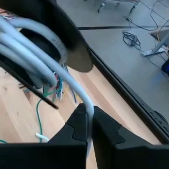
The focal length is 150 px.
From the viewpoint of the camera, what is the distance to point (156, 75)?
211.5cm

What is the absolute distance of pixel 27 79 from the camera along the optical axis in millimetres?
89

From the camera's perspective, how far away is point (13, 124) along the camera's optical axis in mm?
254

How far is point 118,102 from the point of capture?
39.3cm

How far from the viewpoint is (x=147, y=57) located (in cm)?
236.5

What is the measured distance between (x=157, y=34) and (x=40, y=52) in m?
3.432

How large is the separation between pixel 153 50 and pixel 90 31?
3.471 feet

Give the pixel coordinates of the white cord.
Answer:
(25,52)

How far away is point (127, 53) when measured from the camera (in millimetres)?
2216

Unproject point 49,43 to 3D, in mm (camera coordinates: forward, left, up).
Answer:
(82, 20, 22)

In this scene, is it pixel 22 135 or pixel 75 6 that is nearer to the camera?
pixel 22 135

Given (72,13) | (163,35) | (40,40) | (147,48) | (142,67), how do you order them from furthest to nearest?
(163,35) → (147,48) → (72,13) → (142,67) → (40,40)

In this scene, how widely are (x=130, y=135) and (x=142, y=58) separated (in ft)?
7.824

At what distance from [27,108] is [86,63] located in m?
0.228

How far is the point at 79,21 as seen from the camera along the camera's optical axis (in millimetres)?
2301

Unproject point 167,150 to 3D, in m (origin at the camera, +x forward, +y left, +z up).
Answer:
(0.036, -0.019, -0.015)

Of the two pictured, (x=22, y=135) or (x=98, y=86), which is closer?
(x=22, y=135)

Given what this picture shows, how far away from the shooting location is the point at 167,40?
2563 mm
